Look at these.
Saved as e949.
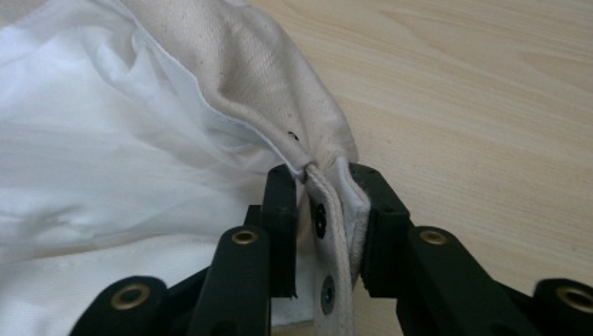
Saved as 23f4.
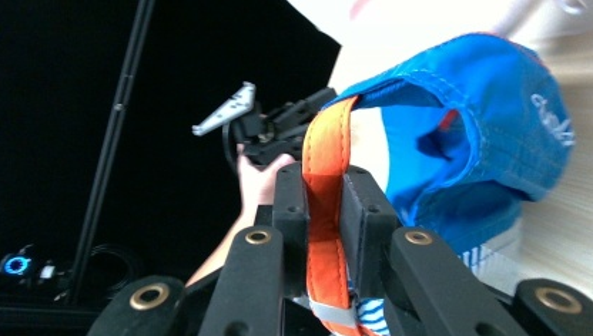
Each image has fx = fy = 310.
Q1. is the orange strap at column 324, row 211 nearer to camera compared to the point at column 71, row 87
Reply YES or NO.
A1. YES.

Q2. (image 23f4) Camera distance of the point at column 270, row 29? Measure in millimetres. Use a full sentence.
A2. Relative to the camera, the point at column 270, row 29 sits at a depth of 1192 mm.

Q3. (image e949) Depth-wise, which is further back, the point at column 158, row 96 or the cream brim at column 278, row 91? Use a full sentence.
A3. In terms of distance to the camera, between the point at column 158, row 96 and the cream brim at column 278, row 91 the larger belongs to the point at column 158, row 96.

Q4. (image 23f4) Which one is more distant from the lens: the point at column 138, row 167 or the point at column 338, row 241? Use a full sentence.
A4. Out of the point at column 138, row 167 and the point at column 338, row 241, the one further from the camera is the point at column 138, row 167.

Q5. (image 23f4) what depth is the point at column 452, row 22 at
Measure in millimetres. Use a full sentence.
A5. The distance between the lens and the point at column 452, row 22 is 311 mm.

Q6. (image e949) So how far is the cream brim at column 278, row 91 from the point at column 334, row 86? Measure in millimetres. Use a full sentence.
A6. A string stretched from the cream brim at column 278, row 91 to the point at column 334, row 86 would measure 69 mm.

